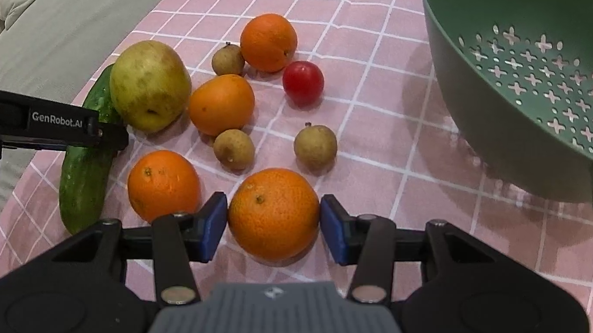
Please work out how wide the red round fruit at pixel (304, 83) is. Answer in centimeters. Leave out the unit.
2.7
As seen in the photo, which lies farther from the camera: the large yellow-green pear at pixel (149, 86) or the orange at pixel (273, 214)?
large yellow-green pear
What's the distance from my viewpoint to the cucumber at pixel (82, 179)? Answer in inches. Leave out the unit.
7.0
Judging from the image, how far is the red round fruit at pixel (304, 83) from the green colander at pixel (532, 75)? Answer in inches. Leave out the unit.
7.0
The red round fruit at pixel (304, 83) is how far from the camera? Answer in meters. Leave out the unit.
0.206
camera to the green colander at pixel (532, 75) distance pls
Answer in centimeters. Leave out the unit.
18.9
